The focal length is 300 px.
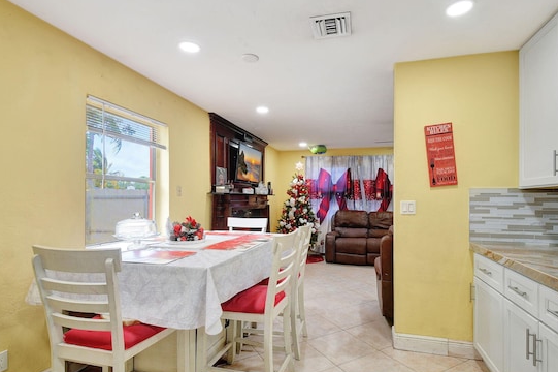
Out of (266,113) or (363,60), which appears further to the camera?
(266,113)

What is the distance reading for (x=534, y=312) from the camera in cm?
143

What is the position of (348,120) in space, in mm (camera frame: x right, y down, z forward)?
(1029, -967, 4449)

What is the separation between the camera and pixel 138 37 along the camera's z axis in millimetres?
2268

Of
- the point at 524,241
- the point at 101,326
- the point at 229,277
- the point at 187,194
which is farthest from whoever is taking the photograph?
the point at 187,194

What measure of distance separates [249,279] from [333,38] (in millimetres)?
1789

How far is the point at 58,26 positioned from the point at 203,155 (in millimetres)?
2095

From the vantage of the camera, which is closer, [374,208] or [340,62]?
[340,62]

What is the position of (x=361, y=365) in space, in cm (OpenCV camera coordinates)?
(62, 135, 223)

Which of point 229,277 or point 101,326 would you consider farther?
point 229,277

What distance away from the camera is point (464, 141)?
2.37 meters

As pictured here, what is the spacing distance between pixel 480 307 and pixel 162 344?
2.20 metres

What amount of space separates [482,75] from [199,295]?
2.59 m

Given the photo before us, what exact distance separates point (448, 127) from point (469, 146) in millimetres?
223

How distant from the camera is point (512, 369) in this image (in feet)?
5.34

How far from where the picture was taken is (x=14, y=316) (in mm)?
1890

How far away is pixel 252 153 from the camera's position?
5508 mm

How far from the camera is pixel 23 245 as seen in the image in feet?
6.39

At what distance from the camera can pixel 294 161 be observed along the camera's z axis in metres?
7.13

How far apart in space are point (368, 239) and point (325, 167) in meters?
2.01

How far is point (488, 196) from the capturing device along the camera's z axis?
7.58 feet

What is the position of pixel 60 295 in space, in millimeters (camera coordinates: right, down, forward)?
(-1238, 619, 1767)

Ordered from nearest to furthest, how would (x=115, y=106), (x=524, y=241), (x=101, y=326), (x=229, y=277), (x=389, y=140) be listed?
(x=101, y=326) < (x=229, y=277) < (x=524, y=241) < (x=115, y=106) < (x=389, y=140)
